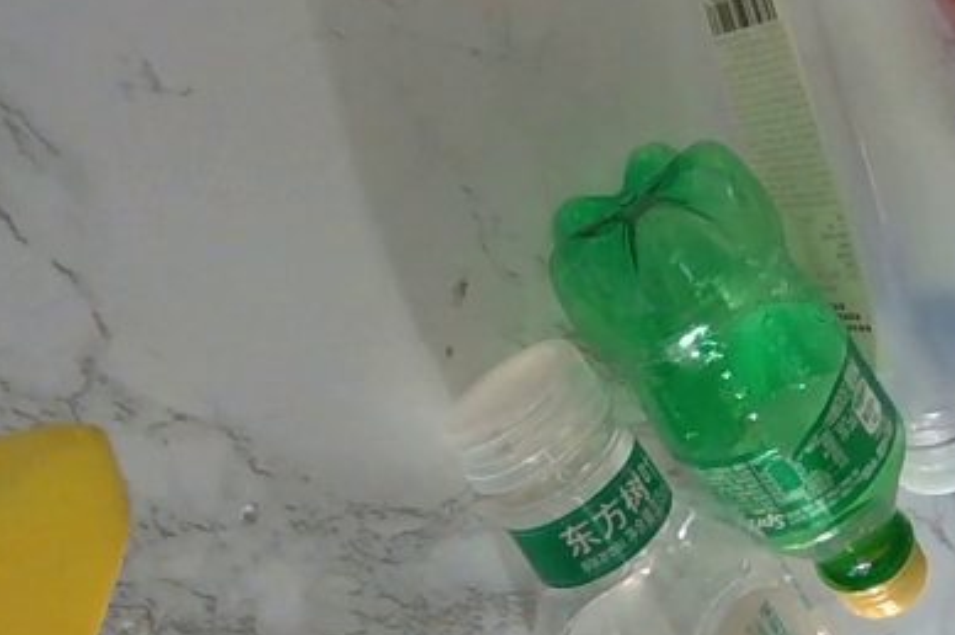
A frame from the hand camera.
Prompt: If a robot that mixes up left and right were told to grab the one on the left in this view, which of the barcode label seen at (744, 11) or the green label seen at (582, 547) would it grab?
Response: the barcode label

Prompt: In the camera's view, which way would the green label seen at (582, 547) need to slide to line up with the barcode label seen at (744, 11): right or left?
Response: right

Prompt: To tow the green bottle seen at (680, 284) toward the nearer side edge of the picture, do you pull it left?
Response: no

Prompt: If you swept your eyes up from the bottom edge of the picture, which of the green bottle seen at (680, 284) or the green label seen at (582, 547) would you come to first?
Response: the green label

